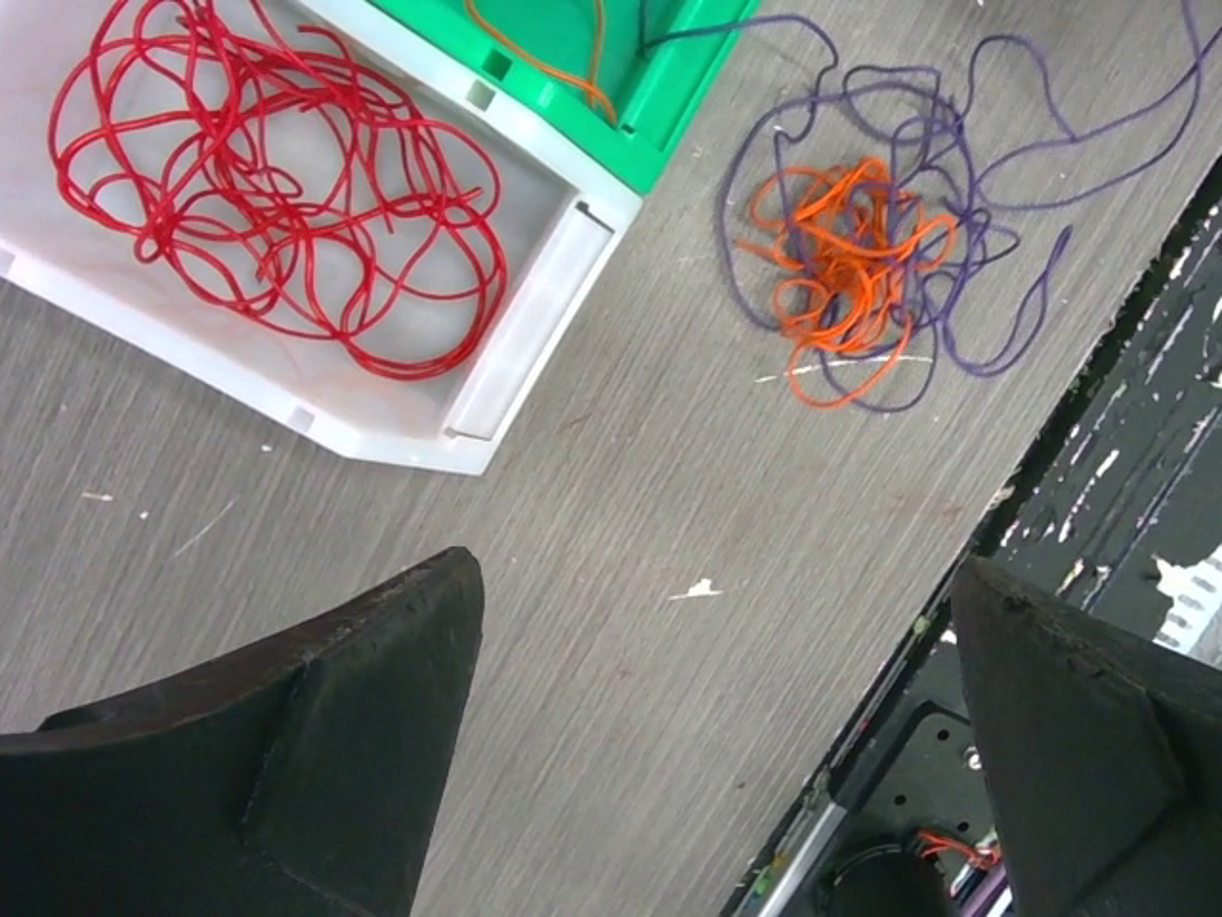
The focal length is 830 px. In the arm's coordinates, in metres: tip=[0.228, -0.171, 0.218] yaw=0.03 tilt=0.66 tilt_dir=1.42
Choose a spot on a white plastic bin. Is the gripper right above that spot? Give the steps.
White plastic bin: pixel (4, 48)
Spot straight below the gripper: (653, 399)
Gap right in the image ≈ -0.179 m
Gap up in the image ≈ 0.111 m
Image right, in the arm's axes = (cos(yaw), sin(yaw)) = (cos(0.03), sin(0.03)) = (1.000, 0.030)
Image up, in the arm's axes = (-sin(yaw), cos(yaw)) = (-0.030, 1.000)
Move = gap right * image right + gap up * image up = -0.179 * (1.000, 0.030) + 0.111 * (-0.030, 1.000) = (-0.182, 0.106) m
New position = tip + move = (0.228, -0.171) + (-0.182, 0.106) = (0.046, -0.065) m
Distance to move = sqrt((-0.182)^2 + 0.106^2) = 0.211 m
Lined up (within 0.02 m)? 0.211 >= 0.02, so no
